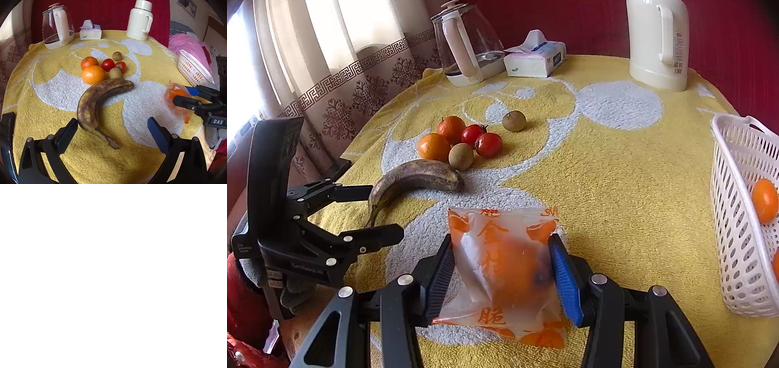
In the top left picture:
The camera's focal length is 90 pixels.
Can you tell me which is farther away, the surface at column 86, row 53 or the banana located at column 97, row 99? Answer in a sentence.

The farther one is the surface at column 86, row 53.

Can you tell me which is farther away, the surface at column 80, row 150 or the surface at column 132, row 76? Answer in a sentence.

The farther one is the surface at column 132, row 76.

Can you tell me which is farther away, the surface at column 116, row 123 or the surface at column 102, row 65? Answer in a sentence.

The farther one is the surface at column 102, row 65.

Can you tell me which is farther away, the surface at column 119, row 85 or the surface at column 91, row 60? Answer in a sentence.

The farther one is the surface at column 91, row 60.

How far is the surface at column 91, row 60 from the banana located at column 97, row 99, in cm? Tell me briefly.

9.0 centimetres or so.

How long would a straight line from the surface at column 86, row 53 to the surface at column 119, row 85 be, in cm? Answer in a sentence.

My estimate is 16.5 centimetres.

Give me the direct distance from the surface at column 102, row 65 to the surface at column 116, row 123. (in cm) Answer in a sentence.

It's about 12.7 centimetres.

